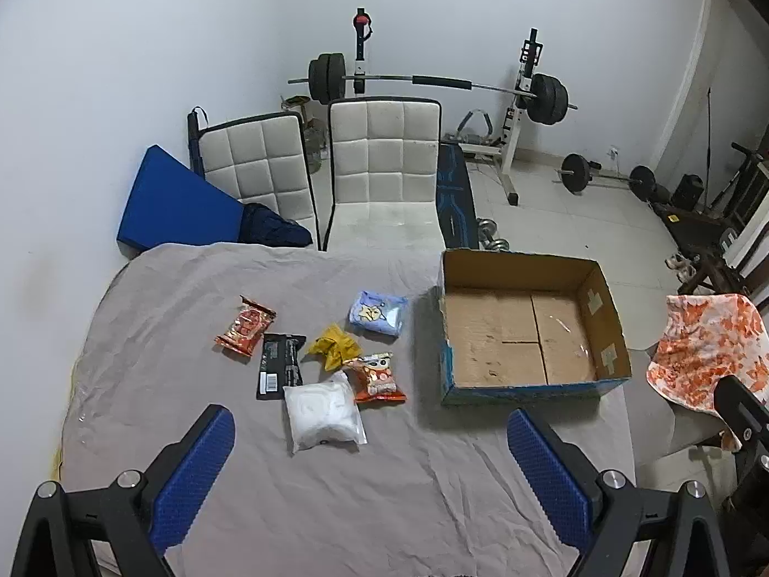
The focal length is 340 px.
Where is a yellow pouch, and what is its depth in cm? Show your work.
Location: (335, 347)
Edges: (318, 337), (347, 364)
Span in pixels = sqrt((347 - 318)^2 + (364 - 337)^2) = 40 px
Actual span ≈ 6.7 cm
Distance from the camera = focal length * actual span / span in pixels = 340 * 6.7 / 40 = 57.0 cm
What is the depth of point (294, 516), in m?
0.438
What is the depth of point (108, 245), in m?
0.650
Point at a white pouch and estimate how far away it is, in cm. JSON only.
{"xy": [324, 418], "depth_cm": 48.7}
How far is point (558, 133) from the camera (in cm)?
201.8
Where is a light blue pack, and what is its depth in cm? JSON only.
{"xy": [379, 313], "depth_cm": 61.3}
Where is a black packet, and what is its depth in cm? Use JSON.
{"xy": [279, 365], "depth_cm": 58.0}
